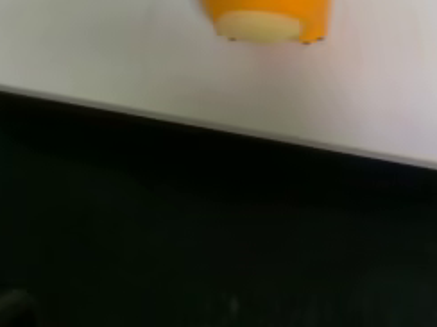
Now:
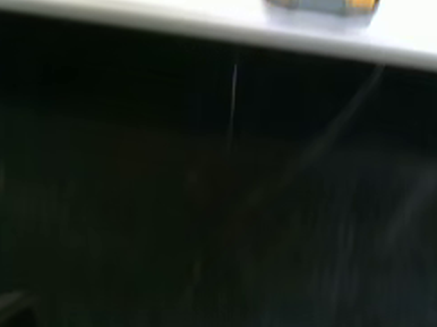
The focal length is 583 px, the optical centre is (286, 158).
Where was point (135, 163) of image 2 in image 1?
[375, 299]
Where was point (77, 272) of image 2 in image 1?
out of view
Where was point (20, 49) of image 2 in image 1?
[242, 156]
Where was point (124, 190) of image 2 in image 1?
out of view
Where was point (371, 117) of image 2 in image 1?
out of view
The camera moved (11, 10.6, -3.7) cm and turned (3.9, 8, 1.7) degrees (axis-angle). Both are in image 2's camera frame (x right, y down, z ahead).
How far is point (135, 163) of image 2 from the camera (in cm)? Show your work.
In image 1: (375, 299)
Lens distortion: small
Without the rotation = (375, 299) rotated by (-3.9, -8, -1.7) degrees = (299, 338)
Disparity in y = 338 − 163 = 175 px
Pixels from centre = 338 − 158 = 180 px
Depth = (focal length × move down − pixels from centre × move ahead) / disparity = (583 × 10.6 − 180 × (-3.7)) / 175 = (6179.8 − (-666)) / 175 = 6845.8 / 175 = 39.1 cm
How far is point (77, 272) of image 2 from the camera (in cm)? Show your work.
In image 1: out of view, so can't triangulate
Depth ≈ 36.4 cm
